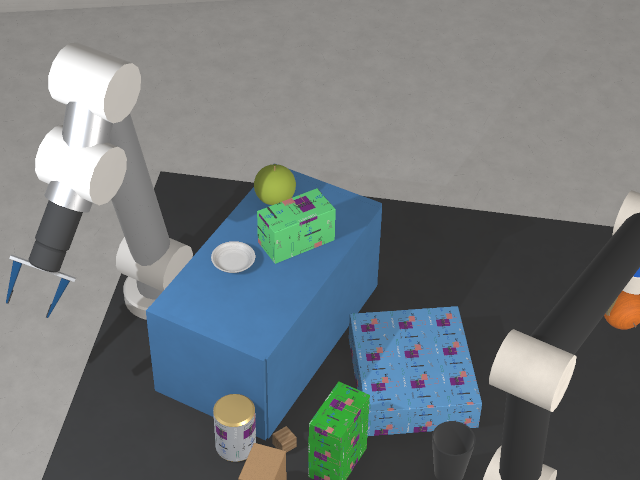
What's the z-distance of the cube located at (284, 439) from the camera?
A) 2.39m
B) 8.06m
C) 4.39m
A
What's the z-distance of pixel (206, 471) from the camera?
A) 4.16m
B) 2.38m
B
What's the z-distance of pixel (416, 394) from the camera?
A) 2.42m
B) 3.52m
A
